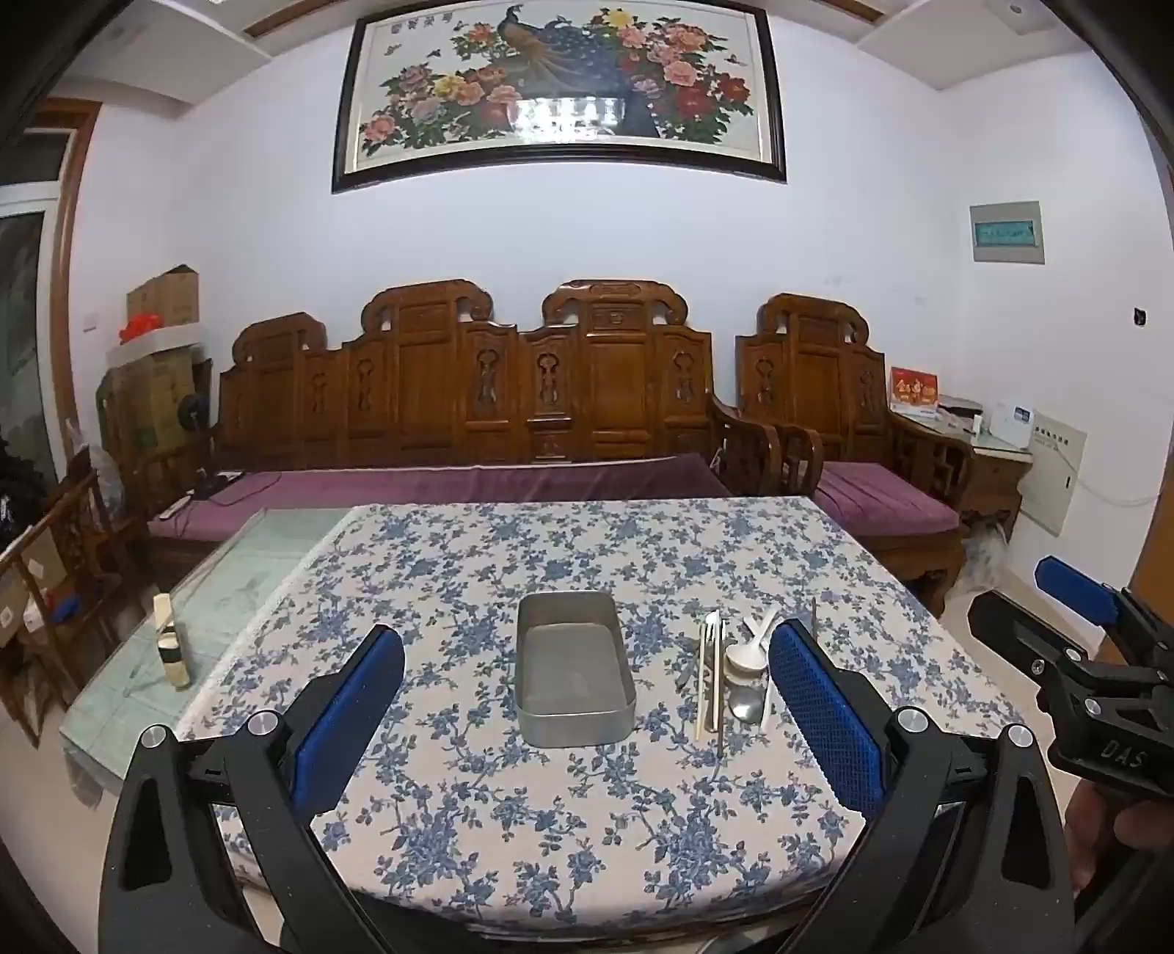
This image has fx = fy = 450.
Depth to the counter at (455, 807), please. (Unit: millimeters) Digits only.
334
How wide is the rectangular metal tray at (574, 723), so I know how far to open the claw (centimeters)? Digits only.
13.6
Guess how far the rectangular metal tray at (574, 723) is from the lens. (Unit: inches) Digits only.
15.5
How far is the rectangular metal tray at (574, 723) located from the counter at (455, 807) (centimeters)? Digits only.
14.4
